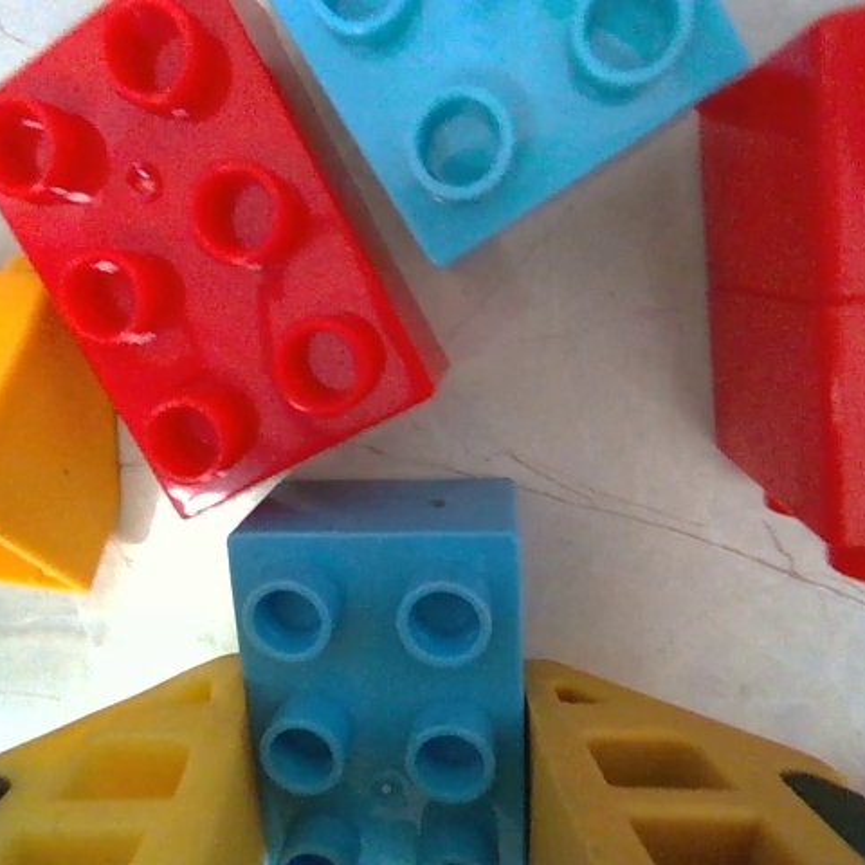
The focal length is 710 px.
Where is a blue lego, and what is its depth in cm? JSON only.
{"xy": [377, 586], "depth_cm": 7.4}
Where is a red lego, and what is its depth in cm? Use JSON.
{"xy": [148, 170], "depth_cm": 6.8}
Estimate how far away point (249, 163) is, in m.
0.07
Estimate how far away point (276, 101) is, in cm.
6.5
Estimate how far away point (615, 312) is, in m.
0.08
